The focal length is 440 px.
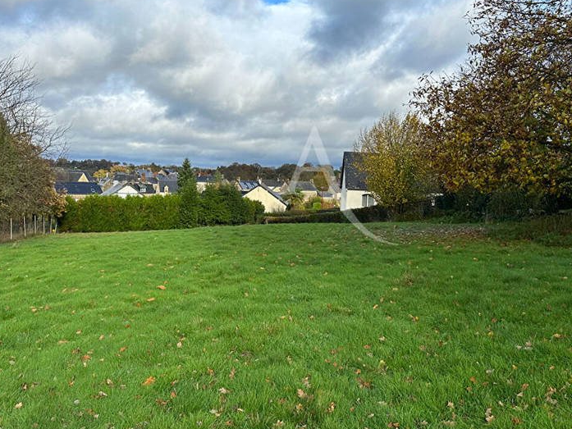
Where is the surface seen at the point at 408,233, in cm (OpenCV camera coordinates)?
(443, 68, 1561)

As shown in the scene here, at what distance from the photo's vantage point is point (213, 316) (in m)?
6.64

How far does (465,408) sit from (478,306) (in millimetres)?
2783

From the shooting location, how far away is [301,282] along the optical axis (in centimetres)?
833

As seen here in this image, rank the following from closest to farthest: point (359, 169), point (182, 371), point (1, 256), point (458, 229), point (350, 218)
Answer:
point (182, 371) → point (1, 256) → point (458, 229) → point (350, 218) → point (359, 169)

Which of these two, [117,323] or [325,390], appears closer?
[325,390]

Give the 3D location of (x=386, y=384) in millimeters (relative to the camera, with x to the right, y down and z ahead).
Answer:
(950, 1567, 4134)

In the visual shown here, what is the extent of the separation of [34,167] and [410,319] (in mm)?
21672

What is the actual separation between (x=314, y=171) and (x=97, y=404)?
2430 inches

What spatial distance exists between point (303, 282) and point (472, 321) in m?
3.47

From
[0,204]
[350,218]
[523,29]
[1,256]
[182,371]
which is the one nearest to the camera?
[182,371]

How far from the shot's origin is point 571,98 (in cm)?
960

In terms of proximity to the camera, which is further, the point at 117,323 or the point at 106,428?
the point at 117,323

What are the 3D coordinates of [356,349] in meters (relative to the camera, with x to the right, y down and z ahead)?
(0.82, 1.51, 5.06)

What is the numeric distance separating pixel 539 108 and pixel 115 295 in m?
10.1

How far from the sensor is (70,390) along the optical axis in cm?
453

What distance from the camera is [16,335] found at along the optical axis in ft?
20.5

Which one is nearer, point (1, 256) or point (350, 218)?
point (1, 256)

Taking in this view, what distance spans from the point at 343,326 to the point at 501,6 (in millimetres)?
10751

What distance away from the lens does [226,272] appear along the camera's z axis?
959 centimetres

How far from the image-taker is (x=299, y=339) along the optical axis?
5495 mm

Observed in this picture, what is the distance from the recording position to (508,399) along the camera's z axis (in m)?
3.59

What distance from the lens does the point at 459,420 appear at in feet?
11.1
